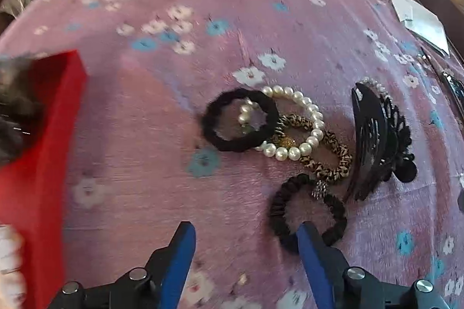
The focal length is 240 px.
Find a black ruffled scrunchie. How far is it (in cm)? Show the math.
Position in the image: (254, 139)
Endpoints: (202, 129), (277, 110)
Span in pixels = √((277 - 202)² + (129 - 110)²) = 77 px
Real span ≈ 5.8 cm
Depth = focal length × real span / span in pixels = 240 × 5.8 / 77 = 18.1 cm
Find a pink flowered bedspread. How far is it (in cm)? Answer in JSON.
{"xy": [165, 22], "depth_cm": 22.2}
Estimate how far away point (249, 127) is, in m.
0.181
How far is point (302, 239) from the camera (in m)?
0.109
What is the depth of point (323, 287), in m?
0.074
